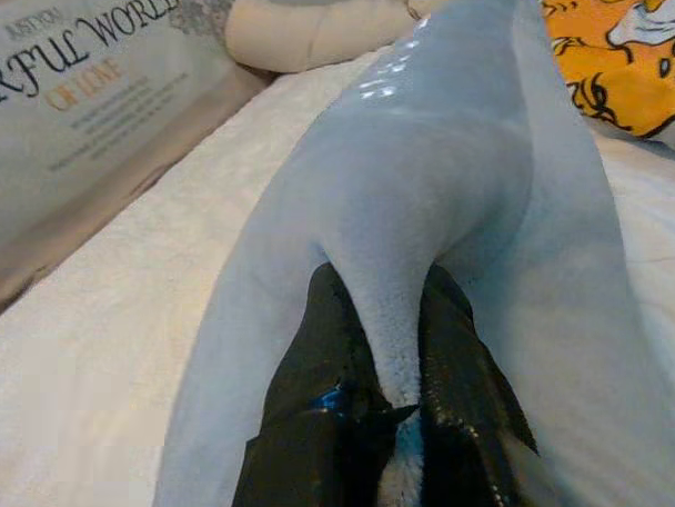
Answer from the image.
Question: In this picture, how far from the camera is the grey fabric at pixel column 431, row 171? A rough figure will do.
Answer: Estimated at 4 inches.

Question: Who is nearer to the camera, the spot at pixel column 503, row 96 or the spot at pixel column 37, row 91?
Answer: The spot at pixel column 503, row 96.

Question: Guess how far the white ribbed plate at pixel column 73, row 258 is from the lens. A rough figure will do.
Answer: I can't find the white ribbed plate in this picture.

